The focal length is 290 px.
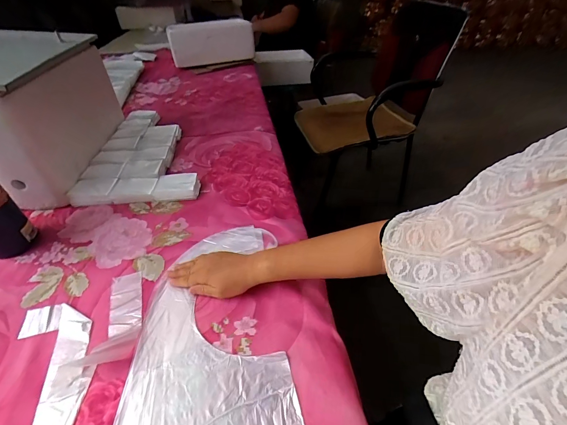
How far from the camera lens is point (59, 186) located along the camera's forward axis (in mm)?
593

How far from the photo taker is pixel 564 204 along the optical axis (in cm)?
17.5

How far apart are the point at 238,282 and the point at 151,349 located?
0.14m

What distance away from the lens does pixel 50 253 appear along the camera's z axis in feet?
1.72

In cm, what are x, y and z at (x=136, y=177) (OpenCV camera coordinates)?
(-32.7, -7.7, 65.1)

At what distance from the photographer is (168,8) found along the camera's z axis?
188.5 cm

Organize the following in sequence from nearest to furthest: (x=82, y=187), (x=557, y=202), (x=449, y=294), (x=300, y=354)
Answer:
1. (x=557, y=202)
2. (x=449, y=294)
3. (x=300, y=354)
4. (x=82, y=187)

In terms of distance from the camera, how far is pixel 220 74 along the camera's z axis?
121.1 centimetres

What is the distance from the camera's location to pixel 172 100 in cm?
105.0

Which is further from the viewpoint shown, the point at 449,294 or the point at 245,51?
the point at 245,51

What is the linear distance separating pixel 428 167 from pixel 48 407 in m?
2.10

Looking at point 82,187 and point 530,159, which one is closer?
point 530,159

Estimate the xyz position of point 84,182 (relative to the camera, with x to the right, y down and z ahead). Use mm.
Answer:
(-423, -63, 622)

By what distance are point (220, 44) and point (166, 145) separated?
2.215 feet

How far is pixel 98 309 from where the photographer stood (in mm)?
440

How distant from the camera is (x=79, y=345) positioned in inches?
15.72

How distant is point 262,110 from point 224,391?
82.7 centimetres

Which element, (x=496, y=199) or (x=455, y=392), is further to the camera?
(x=455, y=392)

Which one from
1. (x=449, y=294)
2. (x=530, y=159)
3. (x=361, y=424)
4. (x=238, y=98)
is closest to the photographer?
(x=530, y=159)

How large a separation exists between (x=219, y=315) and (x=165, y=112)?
2.512ft

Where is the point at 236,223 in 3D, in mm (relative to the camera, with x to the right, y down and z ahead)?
(-93, 21, 574)

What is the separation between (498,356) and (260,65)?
1.64 metres

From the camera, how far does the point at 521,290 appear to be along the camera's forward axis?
20.1cm
